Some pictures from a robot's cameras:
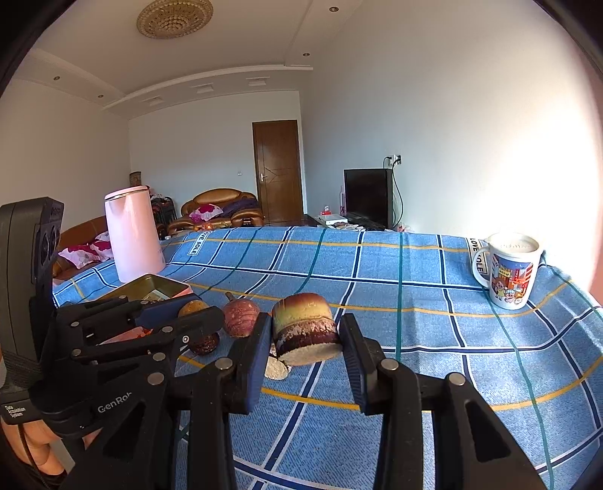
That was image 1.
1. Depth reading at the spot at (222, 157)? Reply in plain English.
Maybe 3.84 m.
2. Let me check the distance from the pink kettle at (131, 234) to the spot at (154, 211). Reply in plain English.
About 3.70 m.
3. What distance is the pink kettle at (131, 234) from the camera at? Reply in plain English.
Roughly 0.41 m from the viewpoint.
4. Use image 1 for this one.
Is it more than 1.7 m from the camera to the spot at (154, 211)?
Yes.
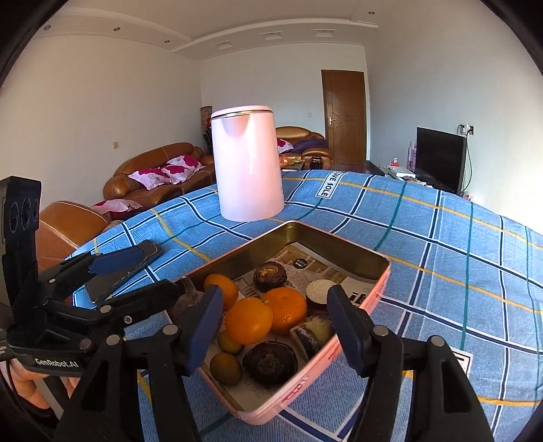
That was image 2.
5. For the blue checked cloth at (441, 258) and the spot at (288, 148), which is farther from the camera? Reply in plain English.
My answer is the spot at (288, 148).
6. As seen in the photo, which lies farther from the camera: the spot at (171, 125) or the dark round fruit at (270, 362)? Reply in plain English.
It would be the spot at (171, 125).
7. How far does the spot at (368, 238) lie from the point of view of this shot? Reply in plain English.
Looks like 0.31 m.
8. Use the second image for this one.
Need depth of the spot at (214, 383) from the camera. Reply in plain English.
It's roughly 0.11 m from the lens.
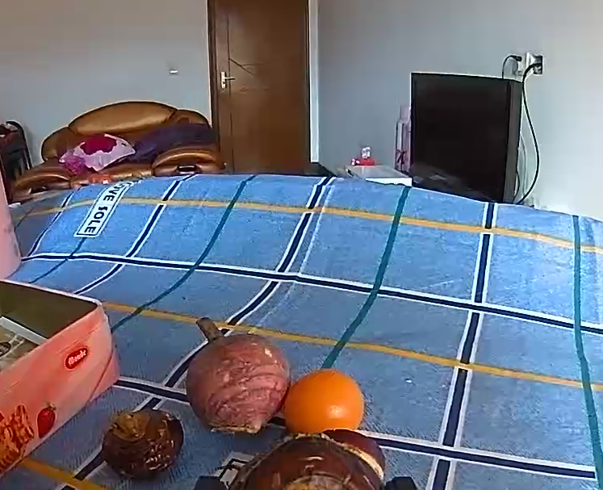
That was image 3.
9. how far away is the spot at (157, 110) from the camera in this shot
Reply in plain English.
Depth: 3.77 m.
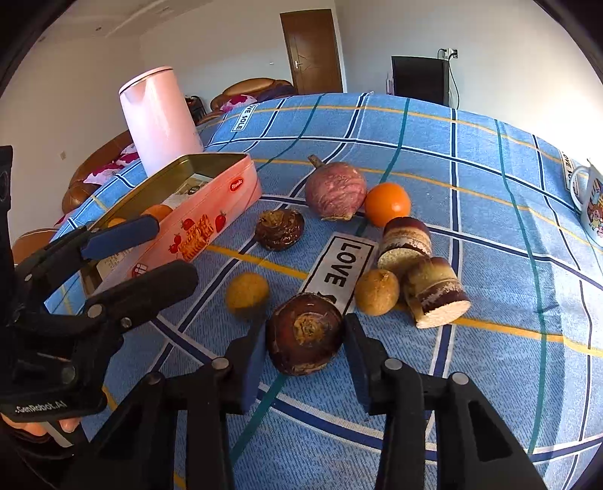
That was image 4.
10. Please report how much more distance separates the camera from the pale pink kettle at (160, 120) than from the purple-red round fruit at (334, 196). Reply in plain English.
It's 0.14 m deeper.
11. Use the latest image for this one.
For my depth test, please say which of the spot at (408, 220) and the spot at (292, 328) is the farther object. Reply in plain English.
I'd go with the spot at (408, 220).
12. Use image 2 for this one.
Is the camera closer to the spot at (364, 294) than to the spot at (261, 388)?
No.
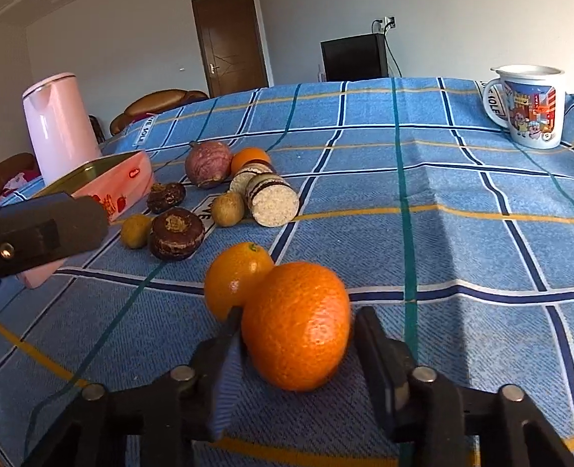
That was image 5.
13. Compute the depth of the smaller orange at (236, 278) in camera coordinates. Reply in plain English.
About 0.12 m.
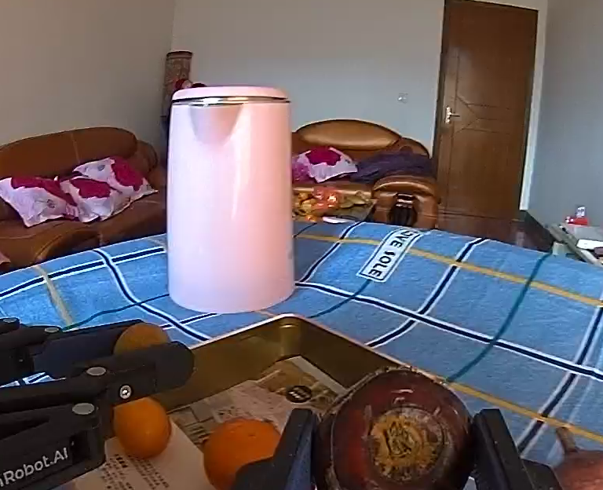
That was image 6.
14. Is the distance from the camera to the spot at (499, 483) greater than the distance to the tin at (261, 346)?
No.
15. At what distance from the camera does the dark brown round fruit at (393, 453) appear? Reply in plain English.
About 0.10 m from the camera.
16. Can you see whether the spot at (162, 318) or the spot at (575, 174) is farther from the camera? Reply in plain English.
The spot at (575, 174) is the more distant one.
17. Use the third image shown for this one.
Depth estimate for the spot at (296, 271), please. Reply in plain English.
It's 0.40 m away.
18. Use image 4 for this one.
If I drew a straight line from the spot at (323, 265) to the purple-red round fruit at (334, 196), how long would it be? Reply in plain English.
Straight line: 0.05 m.
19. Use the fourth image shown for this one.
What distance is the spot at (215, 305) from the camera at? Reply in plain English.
Looks like 0.15 m.
